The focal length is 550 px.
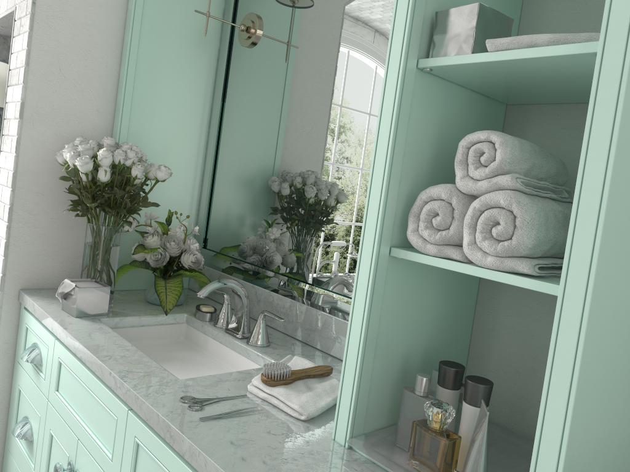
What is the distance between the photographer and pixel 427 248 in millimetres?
1125

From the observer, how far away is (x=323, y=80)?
200 centimetres

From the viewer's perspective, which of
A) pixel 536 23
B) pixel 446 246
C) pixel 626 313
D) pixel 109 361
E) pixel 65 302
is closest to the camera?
pixel 626 313

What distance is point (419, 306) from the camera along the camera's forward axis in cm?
131

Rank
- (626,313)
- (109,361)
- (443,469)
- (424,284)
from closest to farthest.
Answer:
(626,313) → (424,284) → (109,361) → (443,469)

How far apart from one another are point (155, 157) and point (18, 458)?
1.28m

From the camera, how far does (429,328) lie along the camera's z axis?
135 cm

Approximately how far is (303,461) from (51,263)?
5.09ft

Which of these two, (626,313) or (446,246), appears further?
(446,246)

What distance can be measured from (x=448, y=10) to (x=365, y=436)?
3.09ft

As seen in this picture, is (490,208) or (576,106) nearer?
(490,208)

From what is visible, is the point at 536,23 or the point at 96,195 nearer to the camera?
the point at 536,23

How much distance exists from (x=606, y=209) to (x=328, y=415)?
84 cm

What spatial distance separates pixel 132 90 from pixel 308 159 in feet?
2.77

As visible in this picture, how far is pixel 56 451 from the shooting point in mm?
1752

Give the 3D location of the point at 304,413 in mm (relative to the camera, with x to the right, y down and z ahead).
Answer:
(-26, 478, 1300)

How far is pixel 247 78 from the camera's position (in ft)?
7.76

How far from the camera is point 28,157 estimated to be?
211 cm

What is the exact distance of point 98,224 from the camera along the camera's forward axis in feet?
6.73

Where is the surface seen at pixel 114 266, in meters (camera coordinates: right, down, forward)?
(-0.78, 0.21, 2.11)

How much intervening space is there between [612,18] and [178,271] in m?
1.83

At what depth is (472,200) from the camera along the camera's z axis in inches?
43.6

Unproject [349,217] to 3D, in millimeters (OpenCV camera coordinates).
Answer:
(118, 16, 1850)
